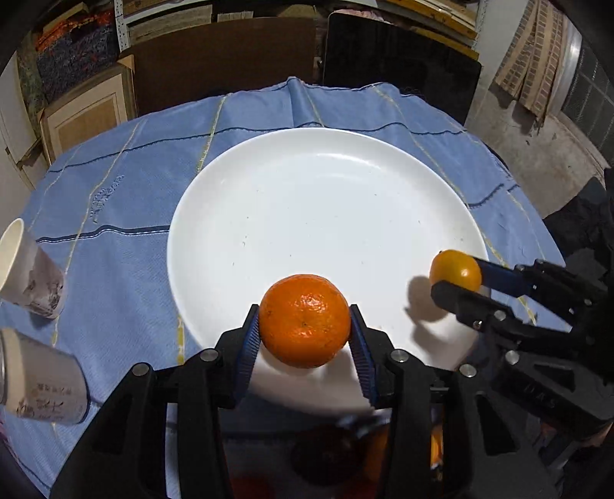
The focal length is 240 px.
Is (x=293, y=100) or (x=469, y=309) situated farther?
(x=293, y=100)

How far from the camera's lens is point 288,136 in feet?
0.716

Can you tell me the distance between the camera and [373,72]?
32.67 inches

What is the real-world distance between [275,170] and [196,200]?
84 millimetres

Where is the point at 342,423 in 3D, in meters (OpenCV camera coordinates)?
(0.025, 0.109, 0.120)

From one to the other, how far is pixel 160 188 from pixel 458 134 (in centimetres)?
48.9

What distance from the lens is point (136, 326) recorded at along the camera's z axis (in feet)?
0.455

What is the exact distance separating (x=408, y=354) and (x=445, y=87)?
1481 millimetres

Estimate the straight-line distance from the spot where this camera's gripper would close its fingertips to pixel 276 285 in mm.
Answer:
31

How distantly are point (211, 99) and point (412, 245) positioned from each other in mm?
391

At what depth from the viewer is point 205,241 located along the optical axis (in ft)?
0.535

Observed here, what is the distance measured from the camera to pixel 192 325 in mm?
114

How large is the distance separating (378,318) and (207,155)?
0.251 meters

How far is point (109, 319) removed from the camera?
0.137m

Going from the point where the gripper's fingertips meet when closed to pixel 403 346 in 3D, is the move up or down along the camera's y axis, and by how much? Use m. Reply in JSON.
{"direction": "down", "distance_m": 0.030}

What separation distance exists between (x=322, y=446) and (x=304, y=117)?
359mm

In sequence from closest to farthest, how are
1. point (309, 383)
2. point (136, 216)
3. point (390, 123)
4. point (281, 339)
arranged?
point (281, 339) → point (309, 383) → point (136, 216) → point (390, 123)

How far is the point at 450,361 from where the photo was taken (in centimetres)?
11.6

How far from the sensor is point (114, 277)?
0.155 m

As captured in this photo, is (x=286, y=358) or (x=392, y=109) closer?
(x=286, y=358)

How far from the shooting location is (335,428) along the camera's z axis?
109mm

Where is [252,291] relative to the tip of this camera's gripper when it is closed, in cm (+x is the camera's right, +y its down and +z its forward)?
(-3.5, -0.9, 2.9)

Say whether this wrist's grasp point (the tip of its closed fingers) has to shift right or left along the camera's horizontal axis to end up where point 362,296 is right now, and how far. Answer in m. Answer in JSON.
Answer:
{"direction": "right", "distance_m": 0.043}

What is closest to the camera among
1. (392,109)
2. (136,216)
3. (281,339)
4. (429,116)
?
(281,339)

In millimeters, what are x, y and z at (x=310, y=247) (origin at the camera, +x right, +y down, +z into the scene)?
(6, -5, 184)

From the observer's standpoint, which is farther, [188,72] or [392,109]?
[188,72]

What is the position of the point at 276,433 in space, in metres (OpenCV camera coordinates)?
(-0.017, 0.112, 0.114)
